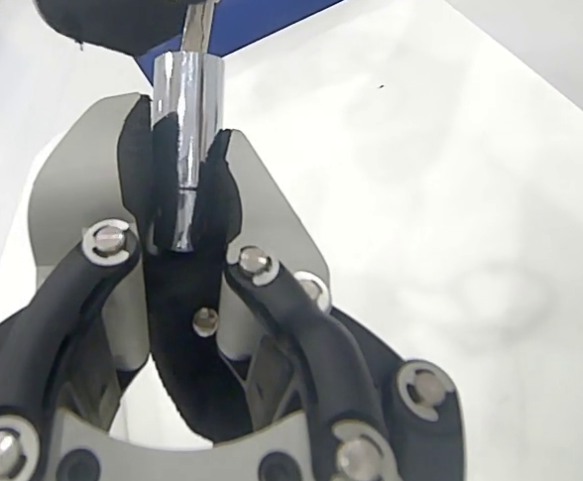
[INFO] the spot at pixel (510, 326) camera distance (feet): 1.1
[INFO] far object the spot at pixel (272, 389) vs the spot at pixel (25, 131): spot at pixel (25, 131)
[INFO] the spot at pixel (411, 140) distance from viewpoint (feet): 1.4
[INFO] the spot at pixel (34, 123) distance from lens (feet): 6.7
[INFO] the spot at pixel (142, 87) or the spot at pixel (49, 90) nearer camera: spot at pixel (142, 87)
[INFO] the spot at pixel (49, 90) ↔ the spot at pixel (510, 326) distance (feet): 8.1
